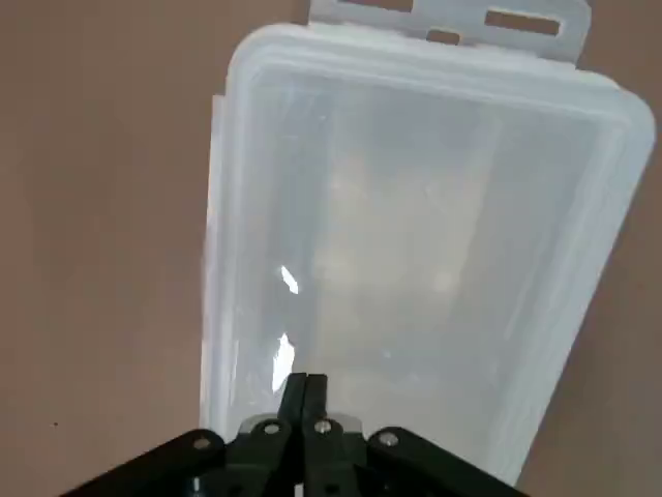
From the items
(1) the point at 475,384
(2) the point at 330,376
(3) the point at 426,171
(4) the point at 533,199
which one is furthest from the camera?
(2) the point at 330,376

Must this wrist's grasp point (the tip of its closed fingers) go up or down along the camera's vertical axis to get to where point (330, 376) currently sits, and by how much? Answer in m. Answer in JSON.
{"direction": "down", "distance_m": 0.040}

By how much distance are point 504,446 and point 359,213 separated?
0.538ft

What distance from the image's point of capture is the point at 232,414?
0.212m

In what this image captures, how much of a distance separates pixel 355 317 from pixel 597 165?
178mm

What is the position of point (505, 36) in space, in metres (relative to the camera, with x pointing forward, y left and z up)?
(0.235, -0.102, 0.126)

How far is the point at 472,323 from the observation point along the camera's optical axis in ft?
0.915

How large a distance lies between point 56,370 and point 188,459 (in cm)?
31.2

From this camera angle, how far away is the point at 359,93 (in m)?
0.231

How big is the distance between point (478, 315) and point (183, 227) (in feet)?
0.709

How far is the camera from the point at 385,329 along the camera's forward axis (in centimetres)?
29.3

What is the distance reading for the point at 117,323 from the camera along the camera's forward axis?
0.315 metres

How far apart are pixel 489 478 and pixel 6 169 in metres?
0.342

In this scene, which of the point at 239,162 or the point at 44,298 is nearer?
the point at 239,162

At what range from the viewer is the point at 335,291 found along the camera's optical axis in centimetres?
28.4

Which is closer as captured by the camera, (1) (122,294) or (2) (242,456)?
(2) (242,456)

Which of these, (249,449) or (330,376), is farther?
(330,376)

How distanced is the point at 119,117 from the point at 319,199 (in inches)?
5.62

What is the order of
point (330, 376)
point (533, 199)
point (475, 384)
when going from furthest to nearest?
point (330, 376)
point (475, 384)
point (533, 199)

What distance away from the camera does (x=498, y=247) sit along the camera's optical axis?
257mm

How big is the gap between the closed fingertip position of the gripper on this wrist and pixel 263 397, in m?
0.118

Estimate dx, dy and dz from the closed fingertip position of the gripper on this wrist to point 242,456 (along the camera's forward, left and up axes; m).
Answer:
(-0.059, 0.013, 0.005)

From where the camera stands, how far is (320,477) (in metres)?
0.080

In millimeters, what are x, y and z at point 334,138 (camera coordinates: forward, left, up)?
(244, -1, 68)

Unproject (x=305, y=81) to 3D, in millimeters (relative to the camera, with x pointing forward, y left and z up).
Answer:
(215, 14, 91)

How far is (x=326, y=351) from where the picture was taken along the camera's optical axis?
297 mm

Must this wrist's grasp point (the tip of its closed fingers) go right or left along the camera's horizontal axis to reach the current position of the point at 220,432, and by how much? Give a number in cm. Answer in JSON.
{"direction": "left", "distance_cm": 5.0}
